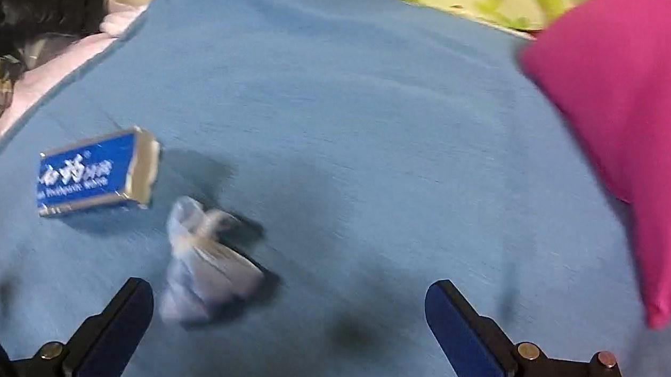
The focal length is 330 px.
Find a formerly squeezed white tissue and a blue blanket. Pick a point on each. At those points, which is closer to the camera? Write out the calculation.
Formerly squeezed white tissue: at (205, 276), depth ≈ 15.9 cm
Blue blanket: at (389, 146), depth ≈ 24.0 cm
Compare the depths: 15.9 < 24.0
Closer: formerly squeezed white tissue
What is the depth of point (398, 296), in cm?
16.7
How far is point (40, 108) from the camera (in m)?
0.320
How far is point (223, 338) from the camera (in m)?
0.162
